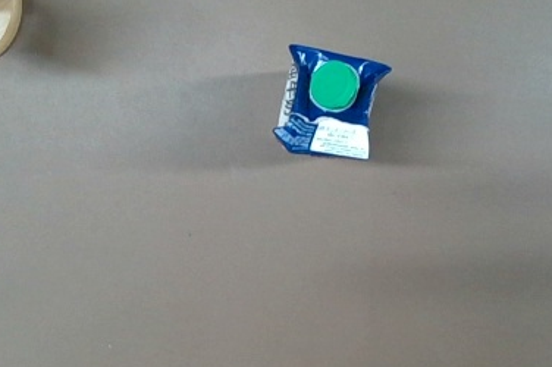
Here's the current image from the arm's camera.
Q1. Measure the width of the green cap @ 333,87 from the image.
A1. approximately 3.2 cm

Q2. How much distance separates the camera from the green cap @ 333,87?
A2. approximately 37.1 cm

